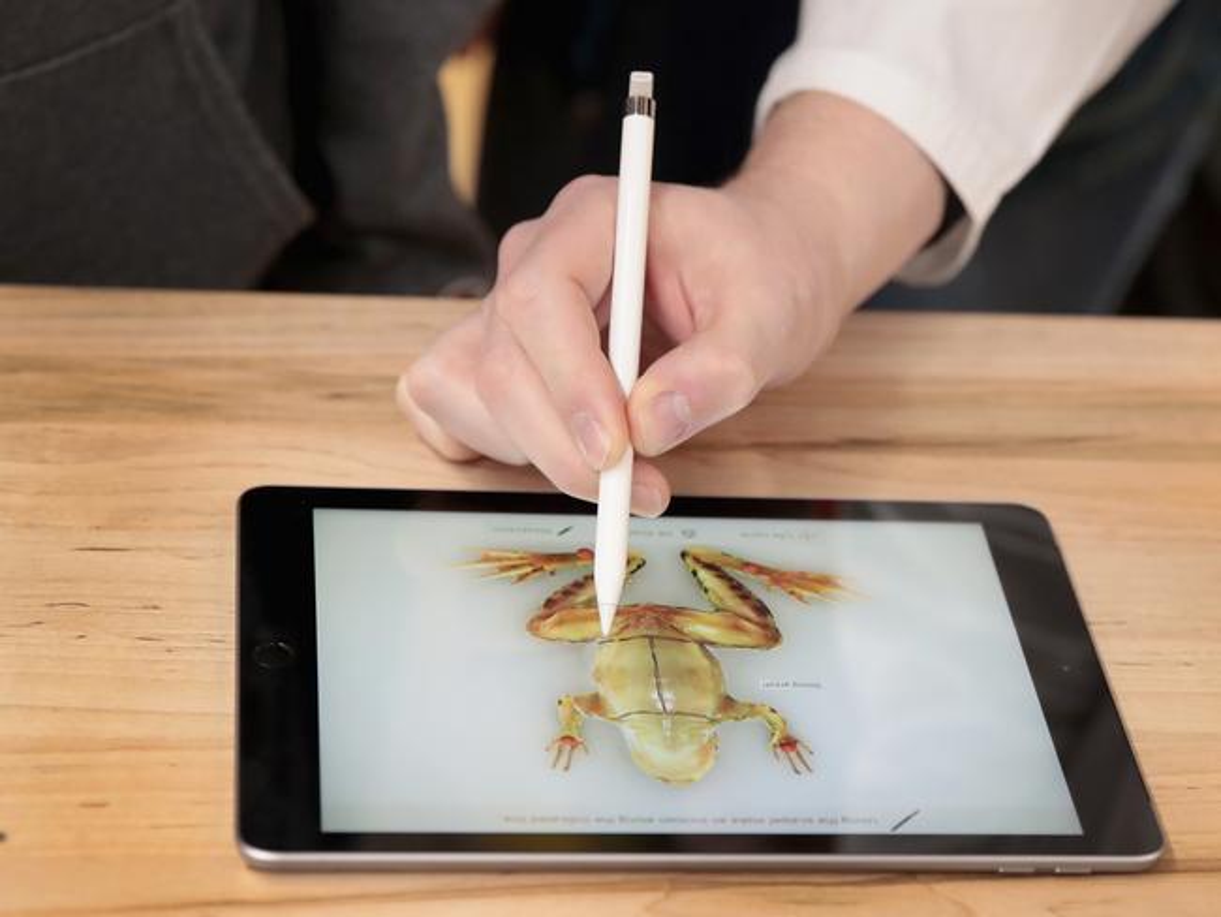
depth from camera for the point at (1190, 495)
[1] 30.0 inches [2] 42.1 inches
=> [1]
How far does the camera sit from the tablet?
[1] 54.3 inches [2] 12.3 inches [3] 25.8 inches [4] 5.9 inches
=> [3]
I need the actual distance from the white stylus @ (622, 337) to the shirt cuff @ (923, 128), not the on-screen one.
[1] 7.3 inches [2] 14.4 inches
=> [1]
Depth to the shirt cuff, please.
[1] 31.7 inches [2] 7.3 inches [3] 15.2 inches
=> [1]
How far from the camera would you say the white stylus @ (622, 337) is?
[1] 121.8 inches [2] 261.8 inches [3] 26.3 inches [4] 56.6 inches
=> [3]
Let me know the depth of the point at (61, 217).
[1] 34.1 inches [2] 48.4 inches
=> [1]
Depth to the point at (729, 572), please.
[1] 19.0 inches [2] 9.2 inches [3] 27.4 inches [4] 13.2 inches
=> [3]
